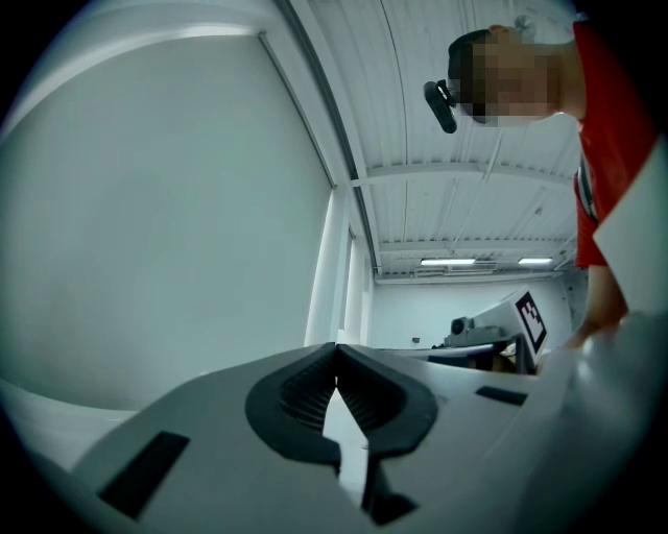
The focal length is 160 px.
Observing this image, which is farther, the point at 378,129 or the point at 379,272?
the point at 379,272

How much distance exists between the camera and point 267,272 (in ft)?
2.491

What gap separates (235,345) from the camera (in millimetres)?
544

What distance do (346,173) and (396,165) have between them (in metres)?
0.661

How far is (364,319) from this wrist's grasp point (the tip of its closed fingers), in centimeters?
285.8

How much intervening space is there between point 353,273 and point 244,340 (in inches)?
74.73

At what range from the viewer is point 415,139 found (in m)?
1.297

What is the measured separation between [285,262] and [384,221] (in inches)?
86.98

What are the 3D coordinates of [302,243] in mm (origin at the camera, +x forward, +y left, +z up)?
(1079, 223, 161)

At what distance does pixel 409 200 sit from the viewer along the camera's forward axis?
210.6 cm

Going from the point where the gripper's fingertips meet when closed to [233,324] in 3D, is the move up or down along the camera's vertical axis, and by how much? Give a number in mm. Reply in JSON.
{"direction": "down", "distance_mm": 180}

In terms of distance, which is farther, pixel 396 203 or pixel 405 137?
pixel 396 203

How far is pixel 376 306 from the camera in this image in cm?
419.9

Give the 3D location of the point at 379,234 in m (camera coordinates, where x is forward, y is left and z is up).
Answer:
(2.954, -0.877, 0.631)

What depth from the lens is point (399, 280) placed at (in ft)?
13.285

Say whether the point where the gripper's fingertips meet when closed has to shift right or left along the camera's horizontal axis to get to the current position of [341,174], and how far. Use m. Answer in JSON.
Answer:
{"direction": "right", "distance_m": 0.073}

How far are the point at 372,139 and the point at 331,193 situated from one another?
0.754 m

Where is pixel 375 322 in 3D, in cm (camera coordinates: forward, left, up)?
(402.7, -110.3, -151.5)

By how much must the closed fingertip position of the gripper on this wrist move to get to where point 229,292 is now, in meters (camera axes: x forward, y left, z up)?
(0.433, 0.416, -0.048)

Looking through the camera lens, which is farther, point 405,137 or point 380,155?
point 380,155

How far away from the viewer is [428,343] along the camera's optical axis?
3.408m

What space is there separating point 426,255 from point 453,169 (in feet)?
7.230

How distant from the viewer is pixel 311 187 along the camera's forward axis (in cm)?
120.2

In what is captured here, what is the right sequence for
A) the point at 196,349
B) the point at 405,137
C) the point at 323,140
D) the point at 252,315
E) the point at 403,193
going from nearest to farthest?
1. the point at 196,349
2. the point at 252,315
3. the point at 323,140
4. the point at 405,137
5. the point at 403,193

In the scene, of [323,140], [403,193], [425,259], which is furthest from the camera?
[425,259]

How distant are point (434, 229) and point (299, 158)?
103.76 inches

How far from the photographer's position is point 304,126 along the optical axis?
1.046m
